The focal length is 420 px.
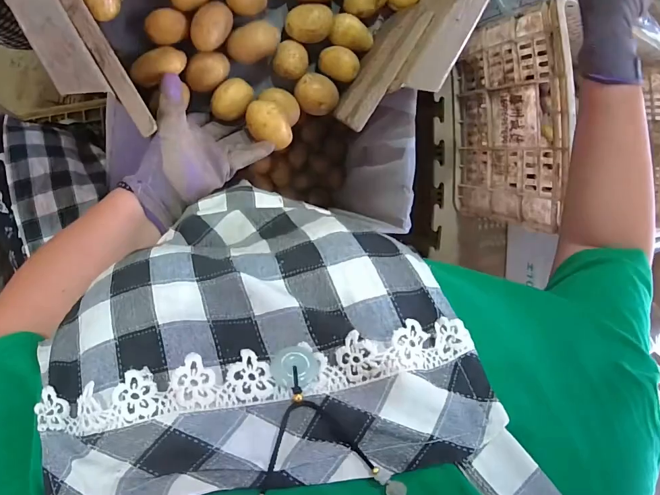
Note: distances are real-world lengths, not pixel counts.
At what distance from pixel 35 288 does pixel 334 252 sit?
0.218 m

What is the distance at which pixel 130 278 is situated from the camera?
0.725 ft

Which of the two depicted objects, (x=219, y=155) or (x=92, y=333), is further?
(x=219, y=155)

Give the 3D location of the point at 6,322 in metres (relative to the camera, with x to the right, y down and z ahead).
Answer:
(-0.225, 0.058, 0.225)

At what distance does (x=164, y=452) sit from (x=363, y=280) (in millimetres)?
137

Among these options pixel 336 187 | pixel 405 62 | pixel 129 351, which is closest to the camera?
pixel 129 351

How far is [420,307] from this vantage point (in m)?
0.225

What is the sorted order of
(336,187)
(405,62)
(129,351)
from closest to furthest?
1. (129,351)
2. (405,62)
3. (336,187)

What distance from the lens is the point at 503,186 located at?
636 mm

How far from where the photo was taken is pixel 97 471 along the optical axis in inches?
5.49

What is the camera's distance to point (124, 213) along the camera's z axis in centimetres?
30.9

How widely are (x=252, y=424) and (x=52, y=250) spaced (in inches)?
8.51

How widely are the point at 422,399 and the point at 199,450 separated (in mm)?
104

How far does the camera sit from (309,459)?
16.8 cm

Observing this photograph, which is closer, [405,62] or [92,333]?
[92,333]

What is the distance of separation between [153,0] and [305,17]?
0.540 feet

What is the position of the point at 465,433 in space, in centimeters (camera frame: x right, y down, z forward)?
(6.8, 8.7, 17.7)

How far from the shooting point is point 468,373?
0.645 ft

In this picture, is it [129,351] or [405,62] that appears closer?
[129,351]

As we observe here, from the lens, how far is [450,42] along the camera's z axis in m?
0.372

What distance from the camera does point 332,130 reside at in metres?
0.811

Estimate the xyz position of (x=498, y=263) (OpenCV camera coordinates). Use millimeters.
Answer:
(361, 36, 831)
